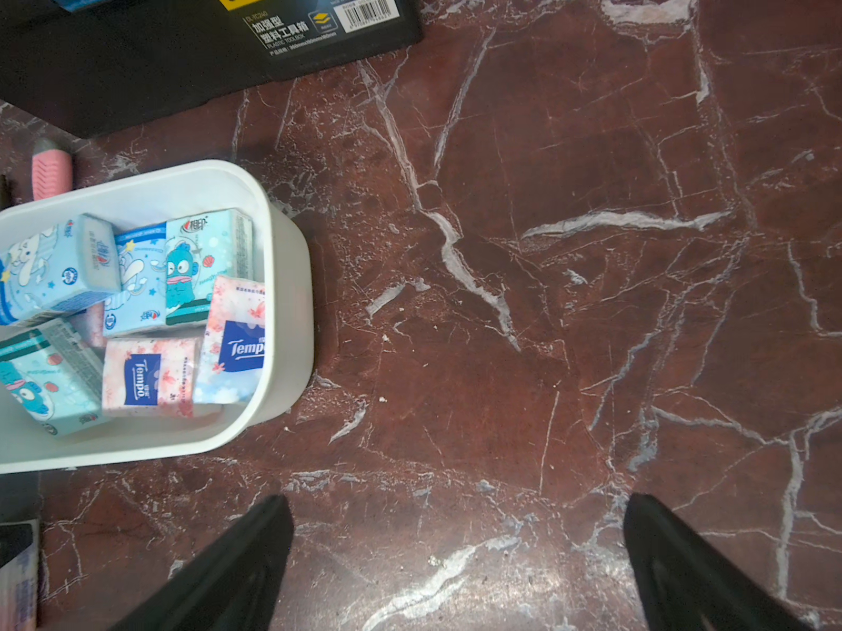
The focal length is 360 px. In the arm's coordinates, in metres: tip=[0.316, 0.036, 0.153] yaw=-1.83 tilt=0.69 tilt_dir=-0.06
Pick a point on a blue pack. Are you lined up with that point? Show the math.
Blue pack: at (56, 272)
Spot straight below the gripper: (492, 442)
Gap right in the picture: about -0.286 m
Gap up in the picture: about 0.100 m
Picture right, in the arm's axes = (cos(yaw), sin(yaw)) = (cos(-1.83), sin(-1.83)) = (-0.256, -0.967)
Picture up, in the arm's axes = (-sin(yaw), cos(yaw)) = (0.967, -0.256)
Move = gap right * picture right + gap up * picture up = -0.286 * (-0.256, -0.967) + 0.100 * (0.967, -0.256) = (0.170, 0.251) m
Target = tip + move = (0.316, 0.036) + (0.170, 0.251) = (0.486, 0.287) m
Distance to move = sqrt(0.170^2 + 0.251^2) = 0.303 m
Lined up (within 0.02 m)? 0.303 >= 0.02, so no
